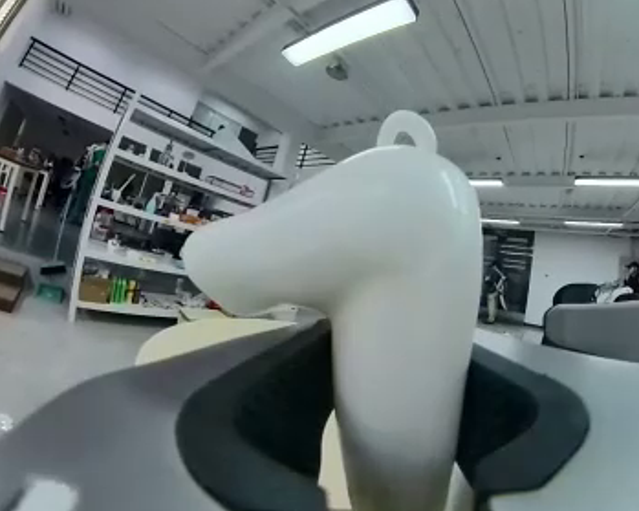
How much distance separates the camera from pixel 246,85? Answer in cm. About 303.5cm
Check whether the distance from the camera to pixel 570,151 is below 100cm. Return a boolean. False
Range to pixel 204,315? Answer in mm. About 2625mm
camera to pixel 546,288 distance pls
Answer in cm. About 499.4cm
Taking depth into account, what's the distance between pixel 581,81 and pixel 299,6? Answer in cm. About 243.6cm
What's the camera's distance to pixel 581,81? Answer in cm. About 135.4cm
